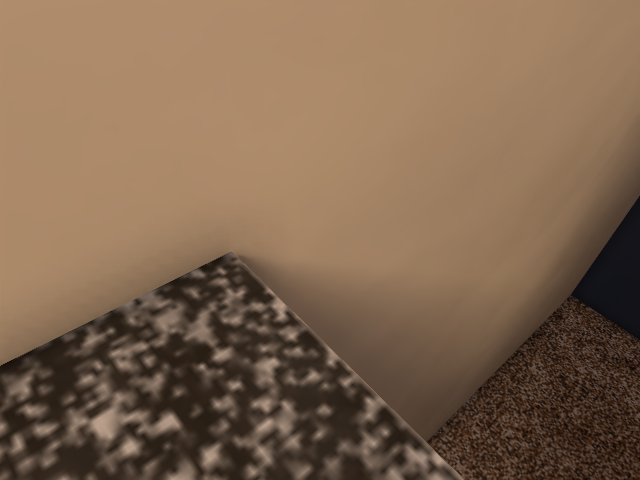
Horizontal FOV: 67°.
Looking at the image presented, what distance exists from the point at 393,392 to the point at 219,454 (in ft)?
1.78

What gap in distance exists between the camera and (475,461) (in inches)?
49.19

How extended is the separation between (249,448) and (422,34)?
0.21m

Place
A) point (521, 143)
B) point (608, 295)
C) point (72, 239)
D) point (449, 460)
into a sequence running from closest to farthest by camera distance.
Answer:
point (72, 239) < point (521, 143) < point (449, 460) < point (608, 295)

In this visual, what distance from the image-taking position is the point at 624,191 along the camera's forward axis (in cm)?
114.2

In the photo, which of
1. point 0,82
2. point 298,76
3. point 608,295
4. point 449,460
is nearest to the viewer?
point 0,82

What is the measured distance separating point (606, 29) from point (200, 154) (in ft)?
1.37

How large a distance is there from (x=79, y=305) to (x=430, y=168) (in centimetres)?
24.6

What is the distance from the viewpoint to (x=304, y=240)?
28.5 cm

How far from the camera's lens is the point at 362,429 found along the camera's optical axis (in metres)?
0.18

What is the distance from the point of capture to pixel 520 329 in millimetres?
1284

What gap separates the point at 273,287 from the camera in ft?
0.96

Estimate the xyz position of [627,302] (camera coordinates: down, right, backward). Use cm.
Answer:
(20.6, 101.4, -158.7)

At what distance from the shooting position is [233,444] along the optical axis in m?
0.17

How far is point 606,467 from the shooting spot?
1274 mm

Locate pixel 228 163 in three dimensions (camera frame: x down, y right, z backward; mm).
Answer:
(-33, -39, -207)

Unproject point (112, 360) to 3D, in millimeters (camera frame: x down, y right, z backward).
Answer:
(48, -83, -192)

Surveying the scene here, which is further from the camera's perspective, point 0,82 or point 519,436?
point 519,436

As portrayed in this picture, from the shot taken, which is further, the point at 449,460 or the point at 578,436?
the point at 578,436

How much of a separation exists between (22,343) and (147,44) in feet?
0.41

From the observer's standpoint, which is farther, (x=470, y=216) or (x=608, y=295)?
(x=608, y=295)

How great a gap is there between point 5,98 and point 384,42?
164 mm

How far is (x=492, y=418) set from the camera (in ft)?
4.41
